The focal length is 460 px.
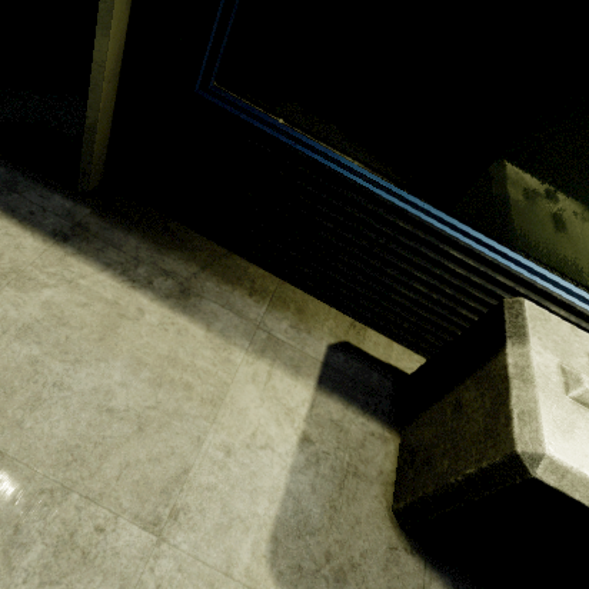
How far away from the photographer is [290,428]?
255 centimetres

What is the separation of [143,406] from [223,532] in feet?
2.22

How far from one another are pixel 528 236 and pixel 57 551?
8.88 feet

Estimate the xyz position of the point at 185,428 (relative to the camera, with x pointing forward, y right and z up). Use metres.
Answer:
(2.30, -0.55, -0.65)

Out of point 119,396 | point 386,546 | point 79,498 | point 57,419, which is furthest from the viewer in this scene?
point 386,546

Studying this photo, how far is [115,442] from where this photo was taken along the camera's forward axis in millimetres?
2120

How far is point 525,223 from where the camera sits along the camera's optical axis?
258cm

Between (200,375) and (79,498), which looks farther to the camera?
(200,375)

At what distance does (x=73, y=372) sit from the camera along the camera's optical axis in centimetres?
222

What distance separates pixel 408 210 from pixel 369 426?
1.27 meters

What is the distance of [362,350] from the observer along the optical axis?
3.11 meters

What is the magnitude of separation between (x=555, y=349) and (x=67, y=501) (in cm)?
226

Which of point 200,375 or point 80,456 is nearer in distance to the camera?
point 80,456

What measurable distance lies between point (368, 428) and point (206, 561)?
1.15 m

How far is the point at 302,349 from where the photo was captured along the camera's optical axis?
2.90 meters

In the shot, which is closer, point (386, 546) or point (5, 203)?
point (386, 546)

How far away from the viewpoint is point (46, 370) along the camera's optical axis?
85.2 inches

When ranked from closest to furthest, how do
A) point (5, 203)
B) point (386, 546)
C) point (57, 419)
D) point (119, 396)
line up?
point (57, 419)
point (119, 396)
point (386, 546)
point (5, 203)

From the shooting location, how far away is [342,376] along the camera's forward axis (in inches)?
115

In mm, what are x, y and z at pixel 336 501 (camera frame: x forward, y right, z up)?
(2427, 200, -1029)

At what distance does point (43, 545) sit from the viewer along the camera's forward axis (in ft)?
5.90

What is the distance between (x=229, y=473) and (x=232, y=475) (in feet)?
0.05

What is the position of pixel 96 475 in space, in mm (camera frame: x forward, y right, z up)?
(2012, -868, -780)
